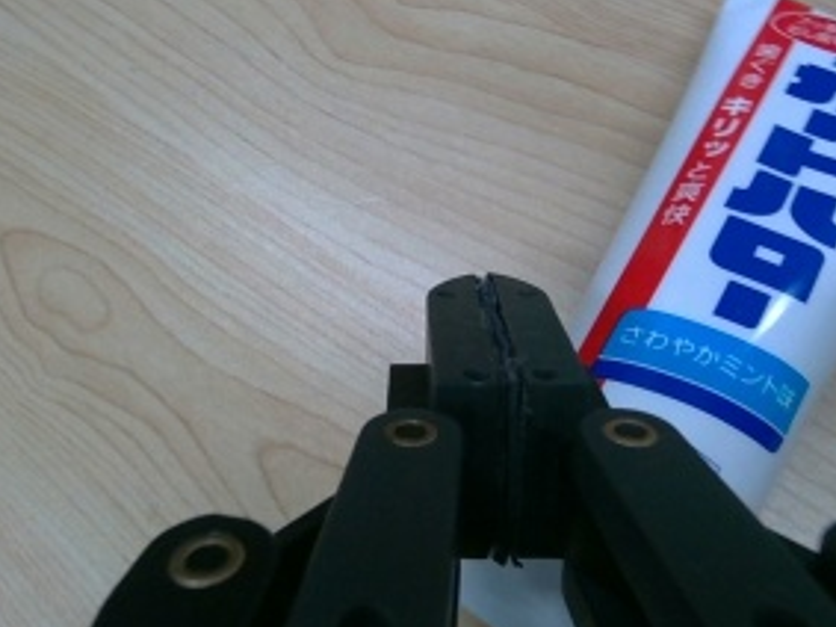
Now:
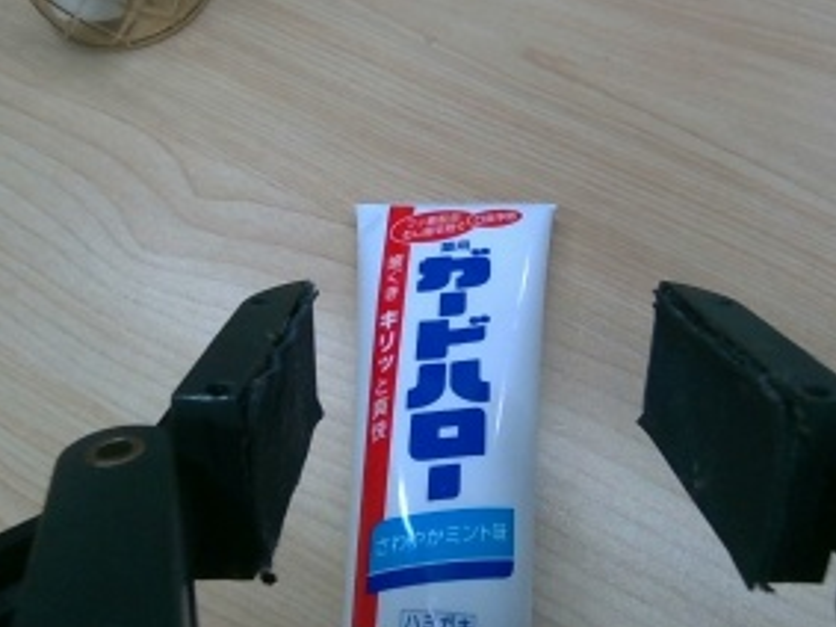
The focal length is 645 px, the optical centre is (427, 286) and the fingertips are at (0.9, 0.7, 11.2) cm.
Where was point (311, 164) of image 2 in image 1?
out of view
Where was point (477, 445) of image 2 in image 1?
[800, 287]
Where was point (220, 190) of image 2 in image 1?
out of view
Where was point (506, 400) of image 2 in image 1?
out of view
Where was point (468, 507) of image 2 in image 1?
[762, 348]
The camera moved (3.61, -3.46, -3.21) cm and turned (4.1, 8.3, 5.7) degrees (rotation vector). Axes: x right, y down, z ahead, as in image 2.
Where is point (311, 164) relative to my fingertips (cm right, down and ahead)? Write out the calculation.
Match in image 1: out of view, so can't triangulate
Estimated depth ≈ 21.9 cm
Right of the camera = (x − centre x) × depth / focal length = (311 − 427) × 21.9 / 645 = -3.9 cm
Down from the camera = (y − centre y) × depth / focal length = (164 − 286) × 21.9 / 645 = -4.1 cm
Offset = (right, down, depth) − fingertips = (-3.9, -4.1, 21.9) − (0.9, 0.7, 11.2) = (-4.8, -4.8, 10.7) cm
Would closing now pinch that exact spot? no
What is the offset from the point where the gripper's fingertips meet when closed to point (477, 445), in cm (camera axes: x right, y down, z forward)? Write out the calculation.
Match in image 1: (800, 287)
Lens distortion: small
Without the rotation = (800, 287) rotated by (-4.1, -8.3, -5.7) degrees = (685, 301)
Shift in x = 685 − 477 = 208 px
Pixels from centre = 685 − 427 = 258 px
Depth = (focal length × move right − pixels from centre × move ahead) / shift = (645 × 3.61 − 258 × (-3.21)) / 208 = (2328.45 − (-828.18)) / 208 = 3156.63 / 208 = 15.2 cm
Right of the camera = (x − centre x) × depth / focal length = (477 − 427) × 15.2 / 645 = 1.2 cm
Down from the camera = (y − centre y) × depth / focal length = (445 − 286) × 15.2 / 645 = 3.7 cm
Offset = (right, down, depth) − fingertips = (1.2, 3.7, 15.2) − (0.9, 0.7, 11.2) = (0.3, 3.0, 4.0) cm
Would closing now pinch that exact spot? no
